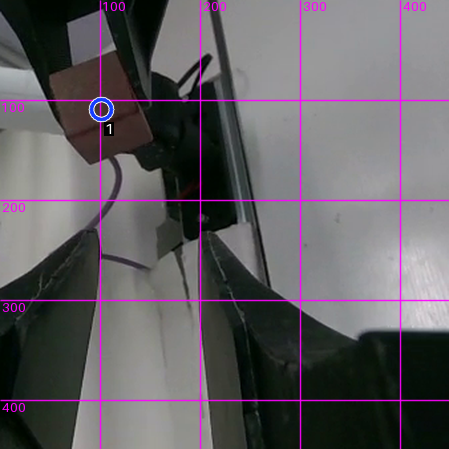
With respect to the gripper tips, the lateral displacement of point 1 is two centimetres left.
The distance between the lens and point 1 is twenty centimetres.
